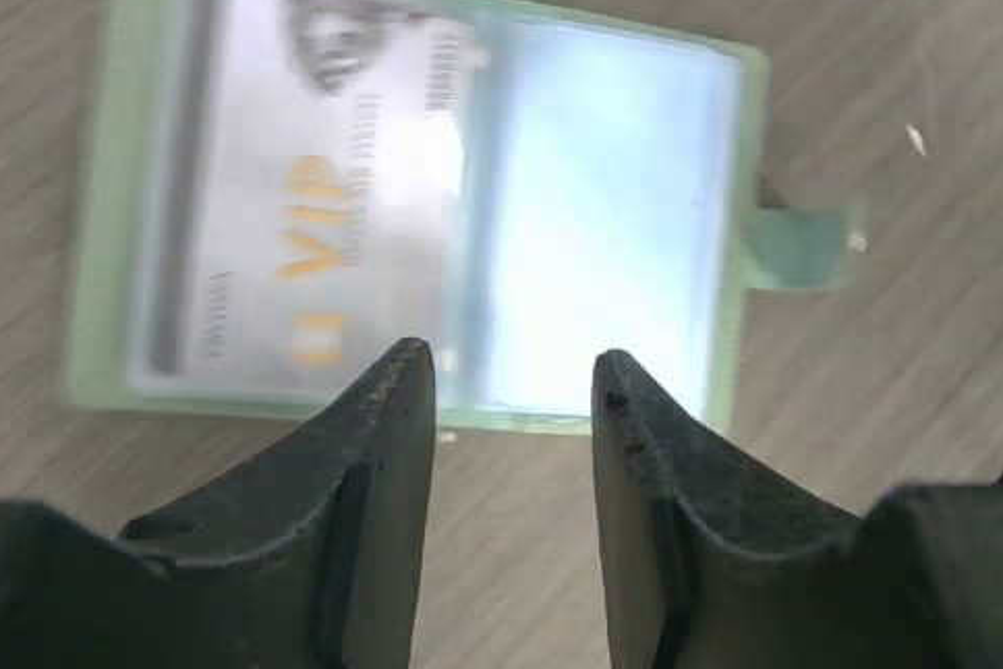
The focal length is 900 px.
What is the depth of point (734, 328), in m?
0.238
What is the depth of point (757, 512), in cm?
7.8
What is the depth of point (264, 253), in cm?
19.0
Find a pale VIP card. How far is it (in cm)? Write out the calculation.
Pixel: (338, 69)
Opposite edges: (197, 179), (453, 209)
Span in the image = √((453 − 197)² + (209 − 179)²) = 258 px
Real span ≈ 5.5 cm
Depth = focal length × real span ÷ span in the image = 900 × 5.5 ÷ 258 = 19.2 cm
